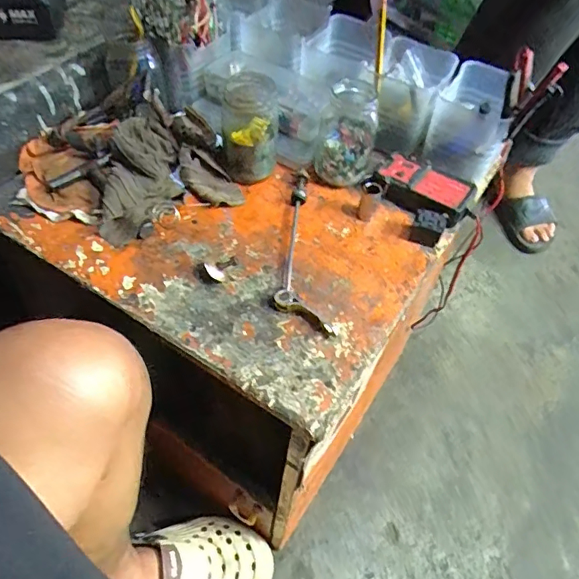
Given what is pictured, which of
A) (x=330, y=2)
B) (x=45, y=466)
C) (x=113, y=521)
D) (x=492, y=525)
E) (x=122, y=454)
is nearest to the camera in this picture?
(x=45, y=466)

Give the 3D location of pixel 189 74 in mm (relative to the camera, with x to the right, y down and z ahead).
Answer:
(-122, -263, 618)

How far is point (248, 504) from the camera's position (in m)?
0.678

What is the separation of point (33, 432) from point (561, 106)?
3.528 feet

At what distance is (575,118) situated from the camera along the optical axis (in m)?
1.030

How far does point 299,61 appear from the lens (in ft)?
2.093

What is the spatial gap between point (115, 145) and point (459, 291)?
822mm

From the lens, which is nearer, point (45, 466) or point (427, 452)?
point (45, 466)

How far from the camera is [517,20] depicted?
0.760 m

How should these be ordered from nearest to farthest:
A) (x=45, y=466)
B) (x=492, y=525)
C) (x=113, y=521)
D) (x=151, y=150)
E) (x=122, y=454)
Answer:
(x=45, y=466) < (x=122, y=454) < (x=113, y=521) < (x=151, y=150) < (x=492, y=525)

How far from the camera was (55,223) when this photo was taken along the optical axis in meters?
0.526

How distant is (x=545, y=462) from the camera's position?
0.897 meters

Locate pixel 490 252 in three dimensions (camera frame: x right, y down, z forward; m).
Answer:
(0.498, -0.090, 1.251)

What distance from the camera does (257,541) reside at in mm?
744

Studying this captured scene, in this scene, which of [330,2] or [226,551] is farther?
[330,2]

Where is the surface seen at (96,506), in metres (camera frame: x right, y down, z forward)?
(-0.166, 0.187, 0.436)

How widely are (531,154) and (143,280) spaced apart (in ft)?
3.086

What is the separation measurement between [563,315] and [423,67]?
2.386 ft

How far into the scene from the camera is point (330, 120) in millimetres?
571

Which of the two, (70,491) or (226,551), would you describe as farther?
(226,551)

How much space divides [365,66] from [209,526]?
0.663 meters

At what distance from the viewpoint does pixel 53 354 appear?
1.179 feet

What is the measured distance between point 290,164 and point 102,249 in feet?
0.800
